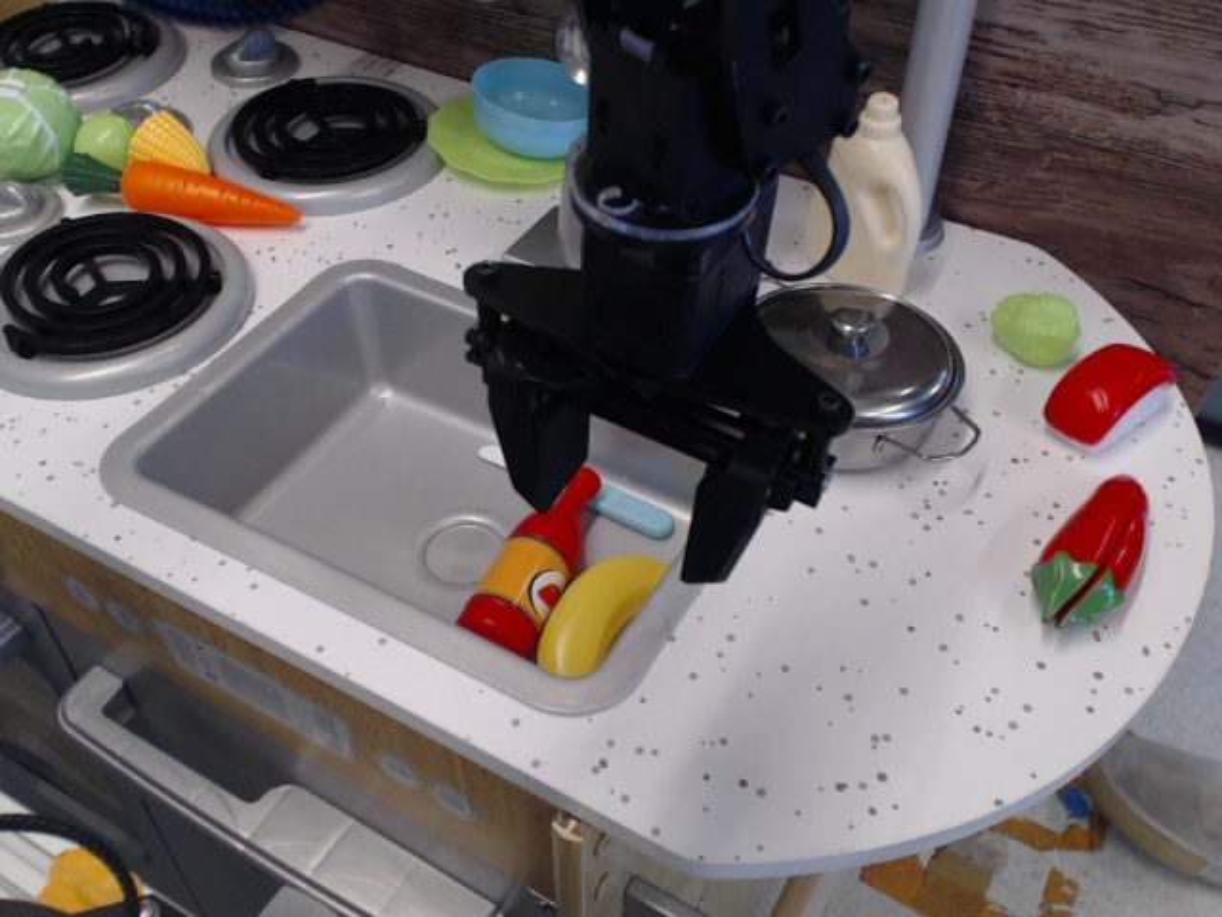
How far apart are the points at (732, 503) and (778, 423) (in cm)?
2.5
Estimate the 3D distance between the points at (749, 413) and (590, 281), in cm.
4.7
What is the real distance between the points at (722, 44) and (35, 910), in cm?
23.5
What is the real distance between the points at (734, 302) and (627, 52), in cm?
7.7
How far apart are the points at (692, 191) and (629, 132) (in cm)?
1.7
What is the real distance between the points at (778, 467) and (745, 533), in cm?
2.0
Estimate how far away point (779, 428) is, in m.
0.27
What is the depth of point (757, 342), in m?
0.28
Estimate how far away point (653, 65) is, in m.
0.21
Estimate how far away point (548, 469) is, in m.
0.32
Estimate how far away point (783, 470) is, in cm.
27.6
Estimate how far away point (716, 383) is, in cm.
26.8
